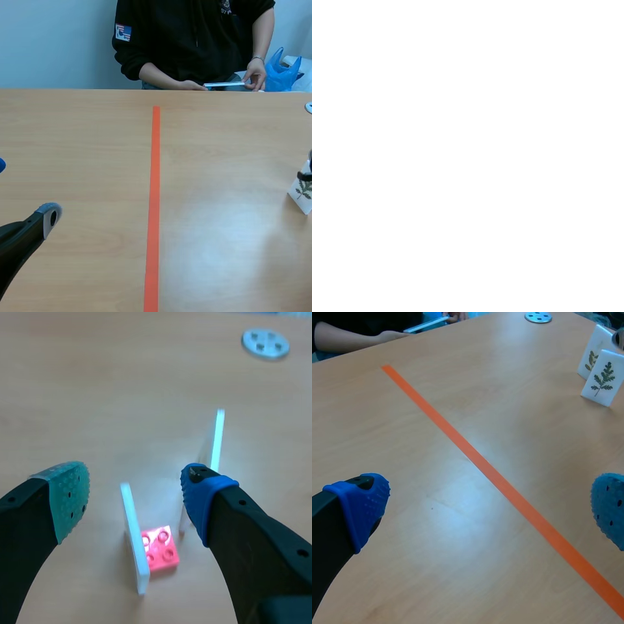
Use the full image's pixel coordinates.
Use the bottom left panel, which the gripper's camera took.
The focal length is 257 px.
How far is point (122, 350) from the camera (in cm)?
39.3
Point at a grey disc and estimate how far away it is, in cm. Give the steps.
Position in the image: (265, 341)
Edge pixels: (242, 337), (289, 350)
Apparent size = sqrt((289 - 242)^2 + (350 - 337)^2) = 49 px
Physical size: about 8.3 cm
Depth = focal length * physical size / apparent size = 257 * 8.3 / 49 = 43.5 cm
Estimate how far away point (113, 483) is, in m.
0.27
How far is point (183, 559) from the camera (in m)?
0.23
